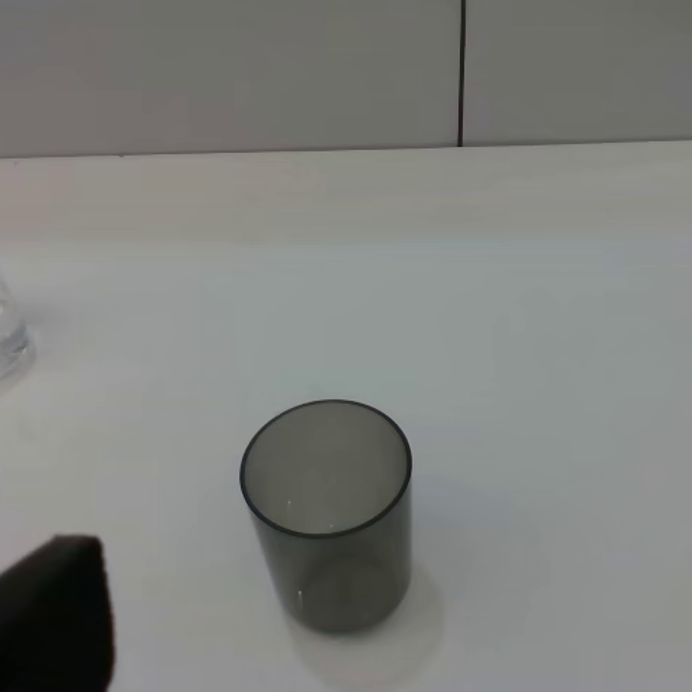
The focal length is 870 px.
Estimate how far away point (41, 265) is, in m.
0.598
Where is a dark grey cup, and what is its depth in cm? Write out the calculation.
Location: (326, 469)
Edges: (325, 401), (325, 630)
Size in the image = 630 - 401 = 229 px
Actual size ≈ 10.5 cm
Depth = focal length × actual size / size in the image = 870 × 10.5 / 229 = 39.9 cm
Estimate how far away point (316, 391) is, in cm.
50.9
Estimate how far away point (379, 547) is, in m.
0.350
